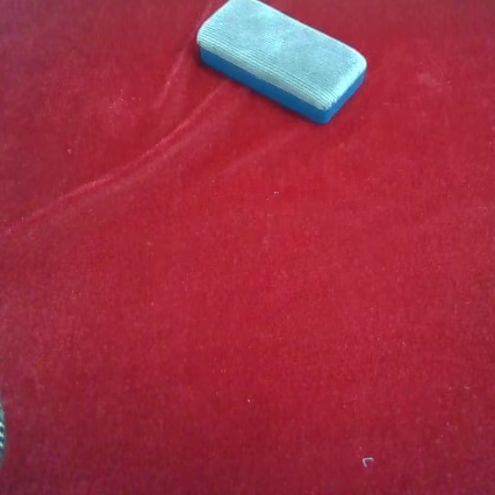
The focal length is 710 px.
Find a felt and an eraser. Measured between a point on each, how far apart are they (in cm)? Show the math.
Felt: pixel (224, 294), depth: about 39.9 cm
Eraser: pixel (305, 70), depth: about 46.8 cm
Difference across the image: about 14.9 cm
Depth difference = 46.8 - 39.9 = 6.9 cm
Straight-line distance = sqrt(difference across the image^2 + depth difference^2) = sqrt(14.9^2 + 6.9^2) = 16.4 cm
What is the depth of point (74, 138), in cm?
46.1
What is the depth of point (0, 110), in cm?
47.3
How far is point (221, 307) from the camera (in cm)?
39.5
